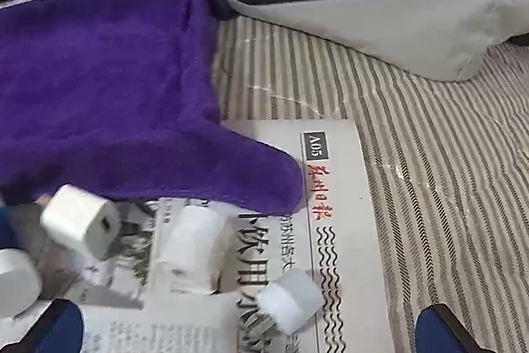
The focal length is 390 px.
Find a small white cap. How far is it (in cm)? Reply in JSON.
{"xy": [292, 300], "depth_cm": 16.6}
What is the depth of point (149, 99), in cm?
25.6
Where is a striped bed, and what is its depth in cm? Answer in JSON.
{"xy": [498, 165], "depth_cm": 23.3}
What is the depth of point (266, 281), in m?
0.183
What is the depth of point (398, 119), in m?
0.255
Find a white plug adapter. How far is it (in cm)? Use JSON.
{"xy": [81, 219], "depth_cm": 17.4}
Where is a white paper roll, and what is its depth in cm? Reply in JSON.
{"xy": [190, 245], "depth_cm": 16.9}
